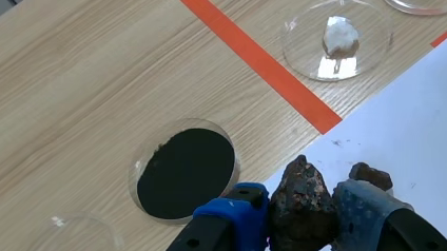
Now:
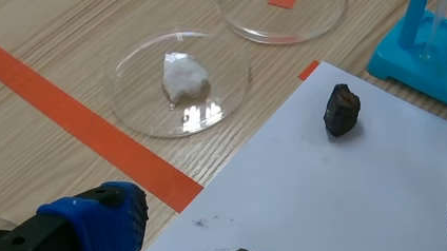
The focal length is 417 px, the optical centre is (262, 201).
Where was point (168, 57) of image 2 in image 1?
[330, 19]
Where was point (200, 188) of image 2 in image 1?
[340, 119]
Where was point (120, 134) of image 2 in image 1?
[288, 74]
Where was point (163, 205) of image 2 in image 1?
[312, 127]
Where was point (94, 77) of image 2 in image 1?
[273, 29]
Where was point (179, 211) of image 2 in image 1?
[323, 133]
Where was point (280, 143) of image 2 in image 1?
[406, 95]
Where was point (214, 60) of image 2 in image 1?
[365, 24]
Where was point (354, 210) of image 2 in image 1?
out of view
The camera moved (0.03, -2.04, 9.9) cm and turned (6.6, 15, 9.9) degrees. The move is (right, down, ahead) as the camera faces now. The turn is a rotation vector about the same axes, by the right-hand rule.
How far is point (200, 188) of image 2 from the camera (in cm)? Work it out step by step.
Match in image 1: (340, 119)
Lens distortion: small
Without the rotation = (340, 119) rotated by (-6.6, -15, -9.9) degrees = (219, 166)
Disparity in y = 166 − 188 = -22 px
Pixels from centre = 166 − 201 = -35 px
Depth = (focal length × move down − pixels from centre × move ahead) / disparity = (417 × (-2.04) − (-35) × 9.9) / (-22) = (-850.68 − (-346.5)) / (-22) = -504.18 / (-22) = 22.9 cm
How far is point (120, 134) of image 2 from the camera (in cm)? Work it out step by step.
Match in image 1: (288, 74)
Lens distortion: small
Without the rotation = (288, 74) rotated by (-6.6, -15, -9.9) degrees = (161, 129)
Disparity in x = 161 − 120 = 41 px
Pixels from centre = 161 − 262 = -101 px
Depth = (focal length × move right − pixels from centre × move ahead) / disparity = (417 × 0.03 − (-101) × 9.9) / 41 = (12.51 − (-999.9)) / 41 = 1012.41 / 41 = 24.7 cm
